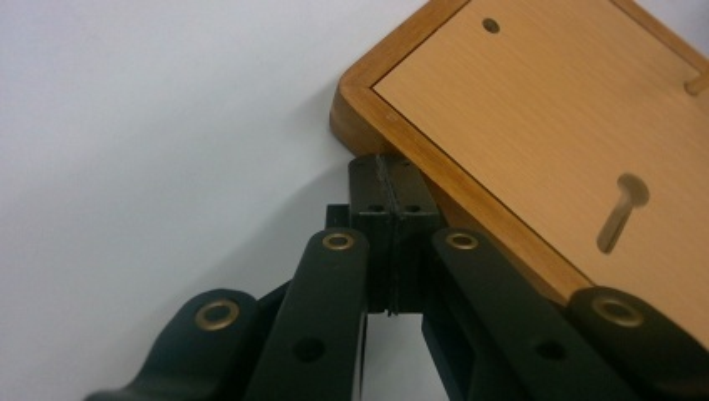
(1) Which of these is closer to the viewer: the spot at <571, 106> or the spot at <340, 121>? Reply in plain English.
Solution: Between the spot at <571, 106> and the spot at <340, 121>, the one closer to the camera is the spot at <340, 121>.
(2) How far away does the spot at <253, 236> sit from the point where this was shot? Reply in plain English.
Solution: The estimated depth of the spot at <253, 236> from the camera is 109 mm.
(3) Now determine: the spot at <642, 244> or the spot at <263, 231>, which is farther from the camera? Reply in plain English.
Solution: Comparing the spot at <642, 244> with the spot at <263, 231>, the object at greater depth is the spot at <642, 244>.
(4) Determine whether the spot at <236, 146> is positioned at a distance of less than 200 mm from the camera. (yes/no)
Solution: yes
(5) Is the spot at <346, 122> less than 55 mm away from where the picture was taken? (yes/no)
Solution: no
